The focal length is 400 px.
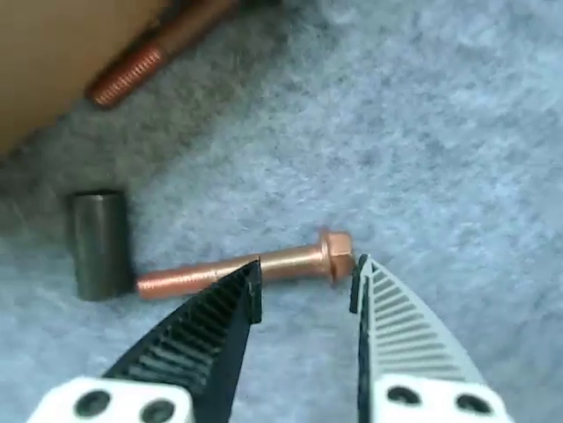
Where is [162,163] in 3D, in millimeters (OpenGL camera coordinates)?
(-40, 16, -132)

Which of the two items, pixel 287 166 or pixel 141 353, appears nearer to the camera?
pixel 141 353

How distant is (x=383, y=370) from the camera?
8.0cm

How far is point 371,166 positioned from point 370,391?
2.81 inches

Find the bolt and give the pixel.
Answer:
(290, 261)

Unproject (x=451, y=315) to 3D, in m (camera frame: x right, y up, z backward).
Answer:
(0.056, -0.034, -0.131)

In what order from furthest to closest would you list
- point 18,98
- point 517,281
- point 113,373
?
point 517,281 > point 18,98 > point 113,373

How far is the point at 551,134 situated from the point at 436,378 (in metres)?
0.09

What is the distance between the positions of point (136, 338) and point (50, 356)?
0.04 metres

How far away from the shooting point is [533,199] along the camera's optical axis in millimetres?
123

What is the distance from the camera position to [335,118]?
0.12 meters

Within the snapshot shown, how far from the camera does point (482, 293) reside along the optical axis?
0.13 meters

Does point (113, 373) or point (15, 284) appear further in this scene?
point (15, 284)

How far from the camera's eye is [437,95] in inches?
4.75

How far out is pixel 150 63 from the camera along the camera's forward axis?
0.12m

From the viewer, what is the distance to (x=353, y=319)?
134 mm

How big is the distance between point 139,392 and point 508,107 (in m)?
0.12

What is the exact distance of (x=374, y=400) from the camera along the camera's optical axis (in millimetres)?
70
